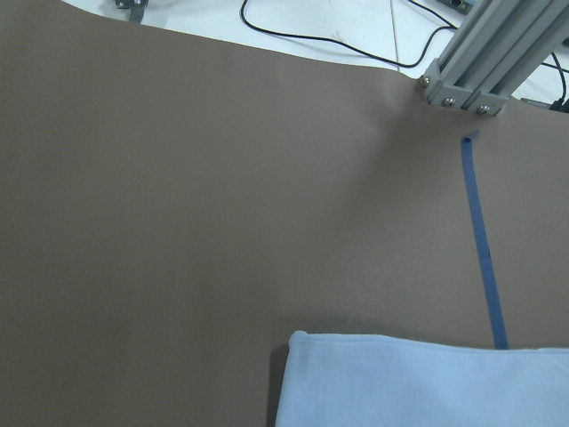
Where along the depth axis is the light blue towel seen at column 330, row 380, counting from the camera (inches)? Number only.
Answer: 9.2
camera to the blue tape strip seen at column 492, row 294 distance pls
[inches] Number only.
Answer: 11.2
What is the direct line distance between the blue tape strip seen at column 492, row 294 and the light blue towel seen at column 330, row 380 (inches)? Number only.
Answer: 5.2
